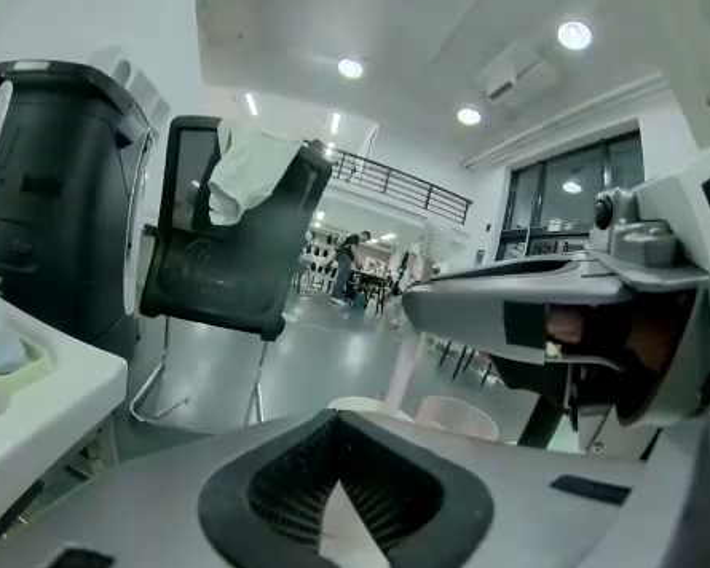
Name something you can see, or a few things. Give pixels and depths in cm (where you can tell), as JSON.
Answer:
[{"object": "black bin", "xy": [67, 203]}, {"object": "chair", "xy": [233, 260], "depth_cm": 70.7}, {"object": "white cup", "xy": [370, 407]}, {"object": "pink cup", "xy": [461, 417], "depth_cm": 23.0}]

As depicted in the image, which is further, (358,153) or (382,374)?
(358,153)

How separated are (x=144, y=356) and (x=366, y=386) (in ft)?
4.406

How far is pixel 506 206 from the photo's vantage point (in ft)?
18.193

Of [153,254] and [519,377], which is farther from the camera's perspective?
[153,254]

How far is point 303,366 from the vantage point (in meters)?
1.598

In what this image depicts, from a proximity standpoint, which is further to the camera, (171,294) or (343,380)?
(343,380)

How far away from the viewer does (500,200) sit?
5495 millimetres

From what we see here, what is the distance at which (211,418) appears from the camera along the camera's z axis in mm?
773

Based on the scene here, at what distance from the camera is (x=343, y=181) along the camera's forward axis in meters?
5.721

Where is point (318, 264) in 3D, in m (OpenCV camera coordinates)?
(-0.823, -0.454, 5.356)

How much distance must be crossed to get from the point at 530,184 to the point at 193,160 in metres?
6.735

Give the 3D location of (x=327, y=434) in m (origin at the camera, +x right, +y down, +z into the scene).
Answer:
(-0.011, 0.063, 0.090)

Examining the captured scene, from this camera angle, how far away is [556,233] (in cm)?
413.9

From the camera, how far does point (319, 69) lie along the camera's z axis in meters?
4.439

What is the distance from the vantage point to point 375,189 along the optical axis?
6.007 m

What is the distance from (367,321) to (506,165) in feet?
17.612

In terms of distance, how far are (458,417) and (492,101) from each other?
6335 mm
